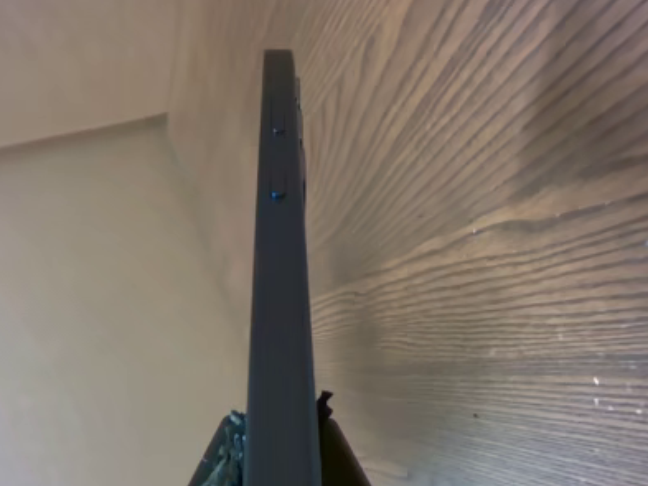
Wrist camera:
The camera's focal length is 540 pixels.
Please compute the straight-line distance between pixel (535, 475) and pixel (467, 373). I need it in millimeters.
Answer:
As the crow flies, pixel (535, 475) to pixel (467, 373) is 64 millimeters.
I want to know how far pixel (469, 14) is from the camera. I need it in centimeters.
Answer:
Measured from the camera, pixel (469, 14) is 23.6 centimeters away.
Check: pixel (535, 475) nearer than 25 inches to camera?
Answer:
yes
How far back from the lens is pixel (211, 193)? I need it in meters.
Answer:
The distance from the camera to pixel (211, 193) is 0.774 meters.
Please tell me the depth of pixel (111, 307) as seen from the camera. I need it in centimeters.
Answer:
Pixel (111, 307) lies at roughly 84.5 centimeters from the camera.
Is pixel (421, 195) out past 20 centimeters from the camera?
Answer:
yes
